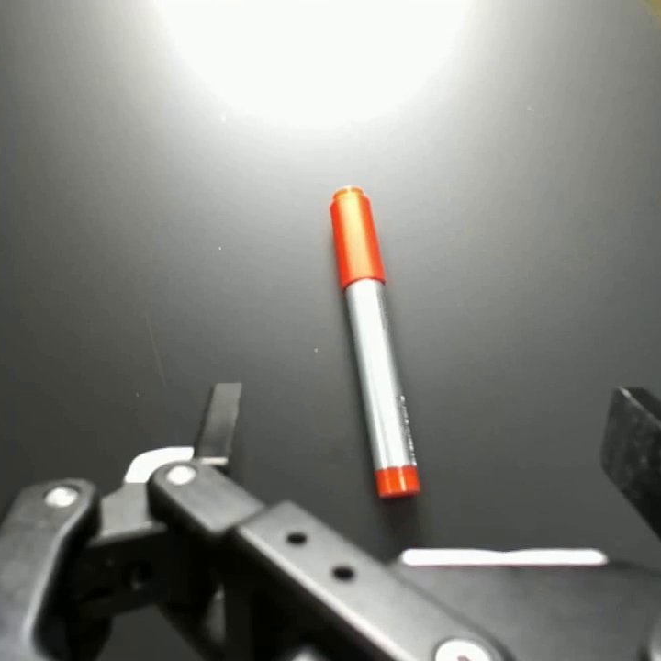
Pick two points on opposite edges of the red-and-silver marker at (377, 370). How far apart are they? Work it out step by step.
Physical size ≈ 13.9 cm
Edge pixels: (346, 187), (399, 497)
Apparent size = √((399 − 346)² + (497 − 187)²) = 314 px
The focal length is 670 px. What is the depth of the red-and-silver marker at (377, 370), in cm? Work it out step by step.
Depth = focal length × physical size ÷ apparent size = 670 × 13.9 ÷ 314 = 29.7 cm
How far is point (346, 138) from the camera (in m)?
0.336
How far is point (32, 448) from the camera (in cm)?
29.5
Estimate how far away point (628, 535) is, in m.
0.257
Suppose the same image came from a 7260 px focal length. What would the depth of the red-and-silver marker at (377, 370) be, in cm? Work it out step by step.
Depth = focal length × physical size ÷ apparent size = 7260 × 13.9 ÷ 314 = 321.4 cm
